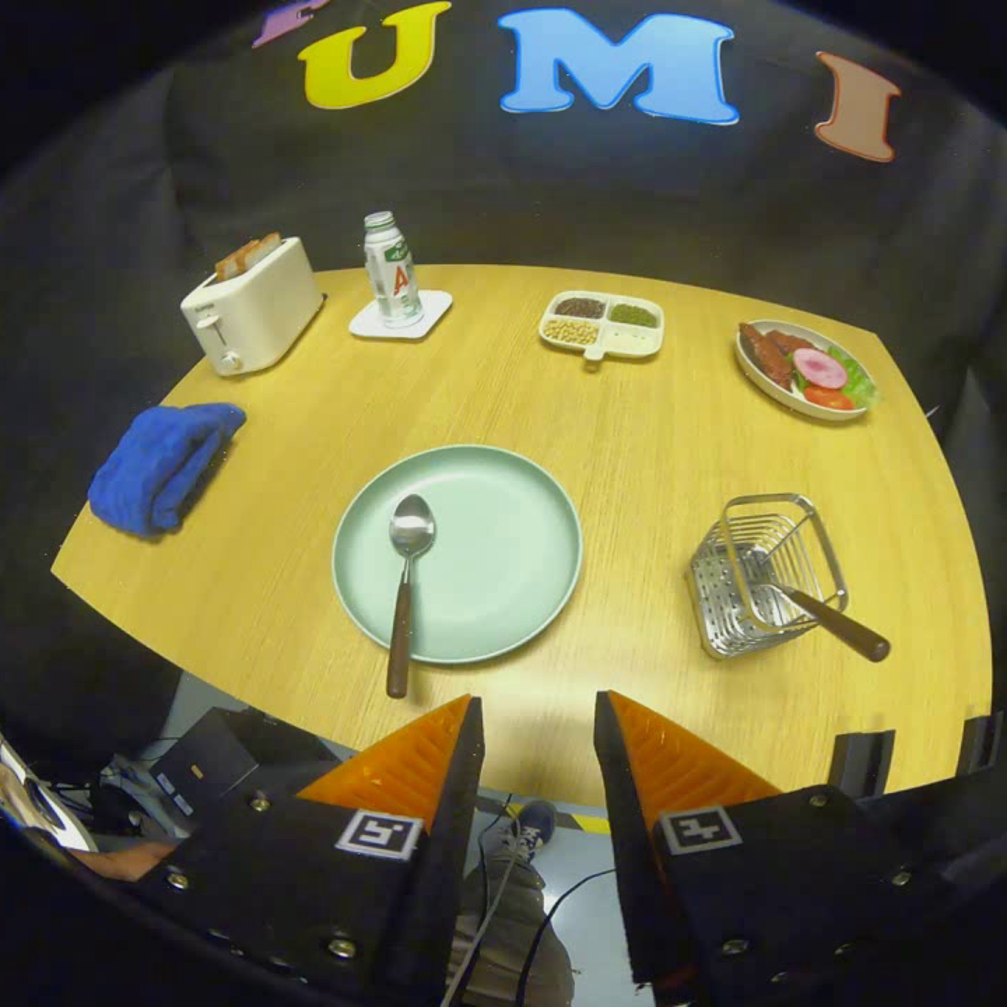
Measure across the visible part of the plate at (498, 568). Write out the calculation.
True span ≈ 20.4 cm
Edges: (333, 554), (581, 554)
Span in pixels = 581 - 333 = 248 px
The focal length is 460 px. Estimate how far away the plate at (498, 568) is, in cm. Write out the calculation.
Depth = focal length · true span / span in pixels = 460 · 20.4 / 248 = 37.8 cm
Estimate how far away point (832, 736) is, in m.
0.261
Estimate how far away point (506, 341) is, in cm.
55.3
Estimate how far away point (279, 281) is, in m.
0.494
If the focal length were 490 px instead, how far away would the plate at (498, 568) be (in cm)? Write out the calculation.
Depth = focal length · true span / span in pixels = 490 · 20.4 / 248 = 40.3 cm
